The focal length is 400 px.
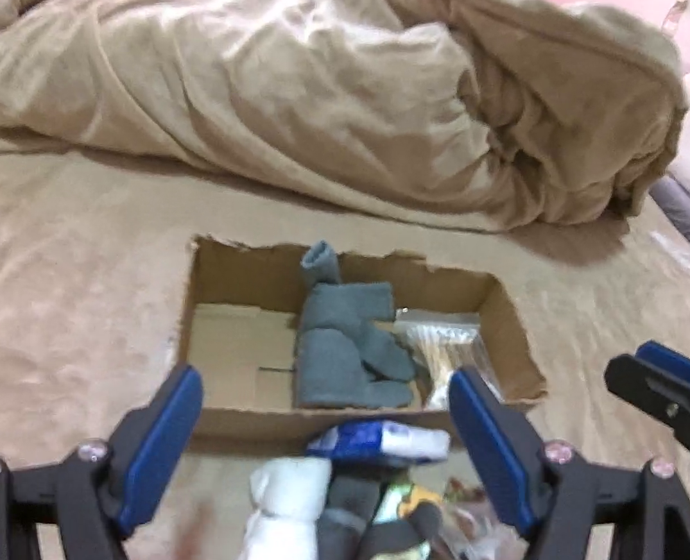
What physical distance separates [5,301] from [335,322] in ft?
0.928

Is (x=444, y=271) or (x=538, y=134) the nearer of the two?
(x=444, y=271)

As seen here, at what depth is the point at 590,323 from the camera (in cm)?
43.9

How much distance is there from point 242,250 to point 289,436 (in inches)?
5.21

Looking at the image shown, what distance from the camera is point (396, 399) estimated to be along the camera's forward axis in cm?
28.0

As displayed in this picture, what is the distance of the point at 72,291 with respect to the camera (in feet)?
0.908

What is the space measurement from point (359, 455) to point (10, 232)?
0.386m

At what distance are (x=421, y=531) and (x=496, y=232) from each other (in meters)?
0.422

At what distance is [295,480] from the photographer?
191 mm

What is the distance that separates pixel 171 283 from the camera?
315 mm

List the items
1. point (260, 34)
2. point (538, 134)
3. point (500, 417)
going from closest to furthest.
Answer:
point (500, 417), point (260, 34), point (538, 134)

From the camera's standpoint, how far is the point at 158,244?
1.120ft

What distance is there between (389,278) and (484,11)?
0.366m

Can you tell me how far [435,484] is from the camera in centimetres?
25.7

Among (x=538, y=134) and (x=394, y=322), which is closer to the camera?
(x=394, y=322)

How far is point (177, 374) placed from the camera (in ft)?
0.345

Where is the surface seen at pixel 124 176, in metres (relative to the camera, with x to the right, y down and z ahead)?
(-0.254, -0.120, 0.394)

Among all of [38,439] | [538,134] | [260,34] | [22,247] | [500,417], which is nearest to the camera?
[500,417]

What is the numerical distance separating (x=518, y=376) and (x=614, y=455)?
182mm

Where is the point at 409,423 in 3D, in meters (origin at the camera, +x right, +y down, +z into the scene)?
(0.039, 0.085, 0.221)

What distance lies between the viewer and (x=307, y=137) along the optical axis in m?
0.400

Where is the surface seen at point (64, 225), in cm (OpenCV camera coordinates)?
(-28.0, -5.4, 32.0)

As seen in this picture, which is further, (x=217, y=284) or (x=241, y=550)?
(x=217, y=284)
